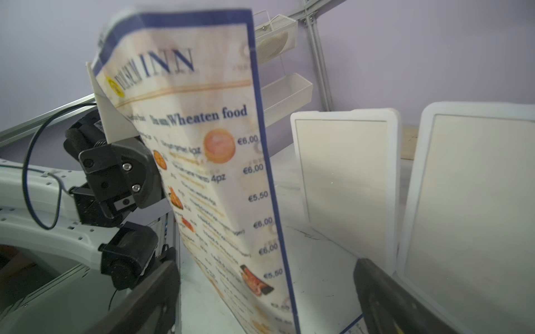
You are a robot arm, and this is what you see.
Which side of the image centre has room free of the menu, left or right? Answer: Right.
If the image is split into two equal columns numbered 0 and 1 from the right, which holds the menu, column 1 or column 0? Answer: Column 1.
